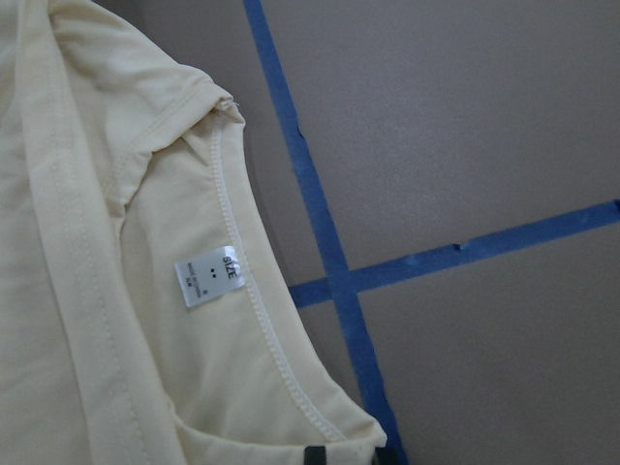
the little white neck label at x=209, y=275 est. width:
2.6 cm
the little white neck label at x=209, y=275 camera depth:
18.8 cm
